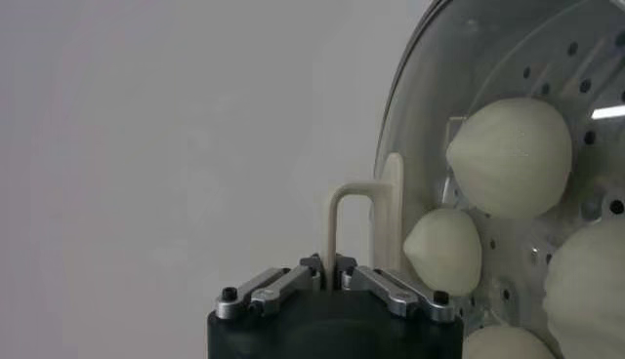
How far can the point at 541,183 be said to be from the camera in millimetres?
179

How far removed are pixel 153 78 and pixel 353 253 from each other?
41.5cm

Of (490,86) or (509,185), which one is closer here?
(509,185)

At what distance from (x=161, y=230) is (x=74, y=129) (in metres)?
0.197

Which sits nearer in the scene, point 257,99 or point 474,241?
point 474,241

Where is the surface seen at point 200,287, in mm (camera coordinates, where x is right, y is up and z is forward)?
(-189, -178, 535)

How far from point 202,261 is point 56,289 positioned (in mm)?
234

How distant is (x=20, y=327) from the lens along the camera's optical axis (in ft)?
1.676

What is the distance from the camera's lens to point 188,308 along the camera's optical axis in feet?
1.762

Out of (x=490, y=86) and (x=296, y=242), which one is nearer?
(x=490, y=86)

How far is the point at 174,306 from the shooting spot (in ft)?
1.757

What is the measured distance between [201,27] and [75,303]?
0.482 meters

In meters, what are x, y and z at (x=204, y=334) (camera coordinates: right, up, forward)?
(-0.186, -0.260, 0.542)

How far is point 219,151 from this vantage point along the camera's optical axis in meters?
0.506

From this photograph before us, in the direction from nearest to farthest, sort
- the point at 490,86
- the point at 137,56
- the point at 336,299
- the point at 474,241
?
the point at 336,299 → the point at 490,86 → the point at 474,241 → the point at 137,56

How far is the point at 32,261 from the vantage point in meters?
0.501

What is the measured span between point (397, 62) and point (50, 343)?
71.7 cm

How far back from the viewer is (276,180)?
0.524 m

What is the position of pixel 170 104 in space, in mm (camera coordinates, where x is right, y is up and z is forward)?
(-214, 113, 478)

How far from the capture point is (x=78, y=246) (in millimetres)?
503

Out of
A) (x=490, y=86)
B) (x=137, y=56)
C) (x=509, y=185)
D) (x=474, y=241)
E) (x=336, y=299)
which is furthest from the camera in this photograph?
(x=137, y=56)

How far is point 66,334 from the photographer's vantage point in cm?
52.4

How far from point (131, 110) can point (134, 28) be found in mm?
117
